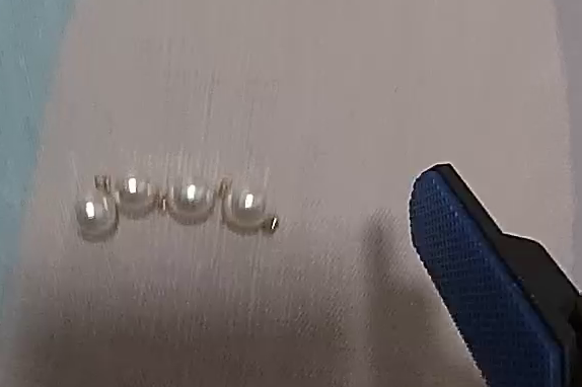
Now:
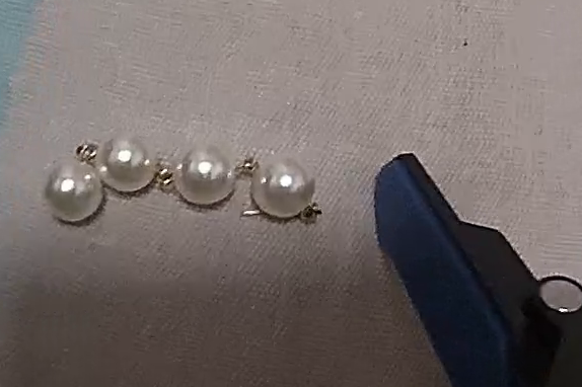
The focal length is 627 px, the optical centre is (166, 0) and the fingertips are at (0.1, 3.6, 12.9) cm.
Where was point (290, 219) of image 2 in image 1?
[254, 230]
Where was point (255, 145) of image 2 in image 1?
[228, 172]
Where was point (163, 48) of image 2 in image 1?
[157, 97]
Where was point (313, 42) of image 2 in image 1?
[275, 88]
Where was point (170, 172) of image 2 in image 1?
[166, 196]
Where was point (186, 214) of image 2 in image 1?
[179, 229]
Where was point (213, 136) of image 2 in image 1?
[196, 166]
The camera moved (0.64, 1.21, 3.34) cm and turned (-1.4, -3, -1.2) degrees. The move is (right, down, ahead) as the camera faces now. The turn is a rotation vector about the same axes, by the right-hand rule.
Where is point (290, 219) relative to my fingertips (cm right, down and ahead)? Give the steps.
Same point in image 1: (254, 230)
Lens distortion: too large to triangulate
Estimated depth ≈ 11.0 cm
Right of the camera ≈ 2.3 cm
Down from the camera ≈ 4.1 cm
From the fingertips = (right, down, depth) - fingertips = (2.3, 4.1, 11.0) - (0.1, 3.6, 12.9) = (2.2, 0.5, -1.9) cm
Between the fingers? maybe
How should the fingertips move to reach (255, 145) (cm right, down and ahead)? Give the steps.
Same point in image 1: (228, 172)
Lens distortion: too large to triangulate
Estimated depth ≈ 11.8 cm
Right of the camera = (x - centre x) · depth / focal length = (255 - 166) · 11.8 / 627 = 1.7 cm
Down from the camera = (y - centre y) · depth / focal length = (145 - 0) · 11.8 / 627 = 2.7 cm
From the fingertips = (right, down, depth) - fingertips = (1.7, 2.7, 11.8) - (0.1, 3.6, 12.9) = (1.6, -0.9, -1.1) cm
Between the fingers? maybe
